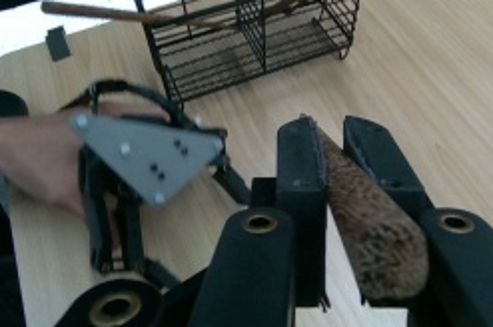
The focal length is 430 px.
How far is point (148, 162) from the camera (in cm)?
25.8
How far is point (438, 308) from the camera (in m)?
0.068
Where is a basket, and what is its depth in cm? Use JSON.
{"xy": [236, 40], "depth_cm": 50.0}
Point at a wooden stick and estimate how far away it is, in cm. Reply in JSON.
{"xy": [384, 238], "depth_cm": 6.8}
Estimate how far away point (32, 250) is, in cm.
36.7
